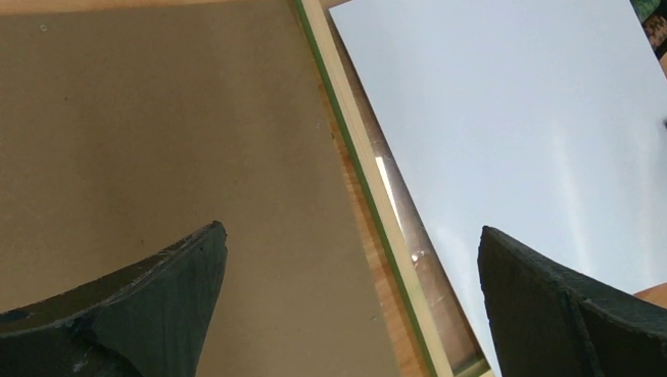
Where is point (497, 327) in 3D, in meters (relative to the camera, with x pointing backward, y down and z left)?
(-0.126, 0.040, -0.048)

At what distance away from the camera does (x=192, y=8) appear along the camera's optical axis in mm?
346

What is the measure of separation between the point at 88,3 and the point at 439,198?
1.067 feet

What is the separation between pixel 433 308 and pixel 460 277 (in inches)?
1.56

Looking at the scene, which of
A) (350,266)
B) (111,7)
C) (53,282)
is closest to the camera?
(53,282)

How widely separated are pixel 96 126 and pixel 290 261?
6.77 inches

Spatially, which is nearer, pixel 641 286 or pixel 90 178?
pixel 90 178

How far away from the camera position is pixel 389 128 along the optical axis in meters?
0.402

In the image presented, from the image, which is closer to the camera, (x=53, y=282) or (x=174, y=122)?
(x=53, y=282)

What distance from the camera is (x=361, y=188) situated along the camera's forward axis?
39.7 cm

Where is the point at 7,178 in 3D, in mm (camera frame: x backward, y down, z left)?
(-286, -7, 205)

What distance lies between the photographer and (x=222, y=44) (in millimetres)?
353

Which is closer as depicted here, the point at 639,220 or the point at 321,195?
the point at 321,195

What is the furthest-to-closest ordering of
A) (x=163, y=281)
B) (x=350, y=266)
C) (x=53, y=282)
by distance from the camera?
(x=350, y=266)
(x=53, y=282)
(x=163, y=281)

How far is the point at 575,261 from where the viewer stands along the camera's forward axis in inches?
17.05

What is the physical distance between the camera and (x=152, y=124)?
0.326 m

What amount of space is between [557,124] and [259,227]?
1.005ft

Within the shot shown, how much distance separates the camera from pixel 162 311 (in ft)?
0.335

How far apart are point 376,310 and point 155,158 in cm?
22.1

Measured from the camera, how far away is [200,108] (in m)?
0.342

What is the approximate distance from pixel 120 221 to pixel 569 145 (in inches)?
15.99

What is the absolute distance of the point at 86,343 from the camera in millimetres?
73

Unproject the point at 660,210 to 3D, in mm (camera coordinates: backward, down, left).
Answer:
(-431, 23, -334)
